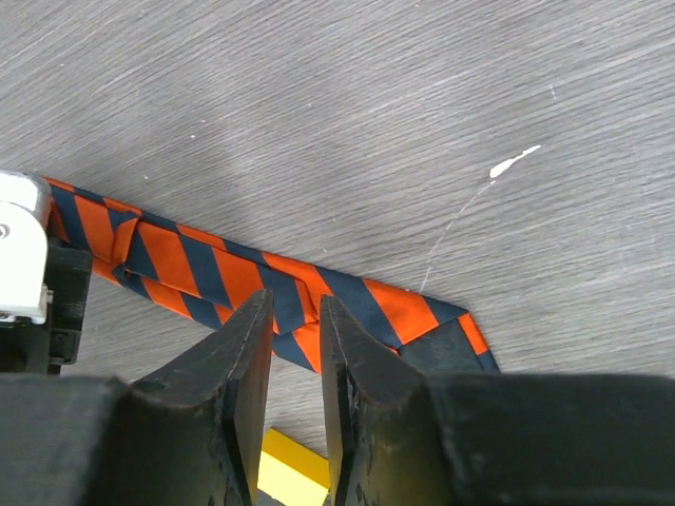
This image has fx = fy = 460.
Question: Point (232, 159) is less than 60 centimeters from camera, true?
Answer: Yep.

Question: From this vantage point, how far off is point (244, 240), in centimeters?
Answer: 28.2 centimeters, roughly.

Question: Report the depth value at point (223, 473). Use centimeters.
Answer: Close to 6.8 centimeters.

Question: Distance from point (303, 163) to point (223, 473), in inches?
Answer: Somewhere around 8.5 inches.

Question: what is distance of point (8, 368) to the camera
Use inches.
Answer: That's 7.5 inches.

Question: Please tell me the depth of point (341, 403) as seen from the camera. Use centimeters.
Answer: Somewhere near 8.1 centimeters.

